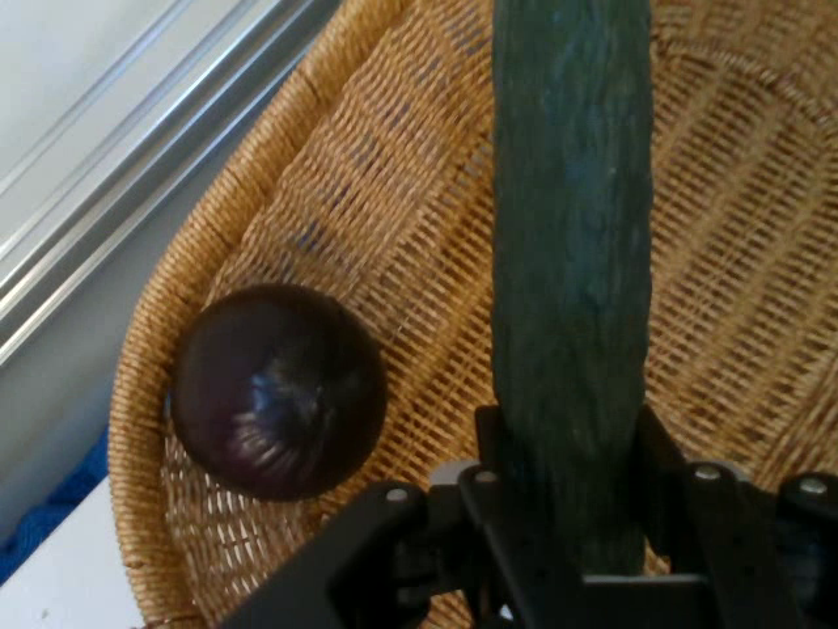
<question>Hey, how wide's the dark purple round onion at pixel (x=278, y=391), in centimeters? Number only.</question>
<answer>7.7</answer>
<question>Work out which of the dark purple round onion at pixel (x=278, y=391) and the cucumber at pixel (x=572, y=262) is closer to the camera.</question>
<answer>cucumber</answer>
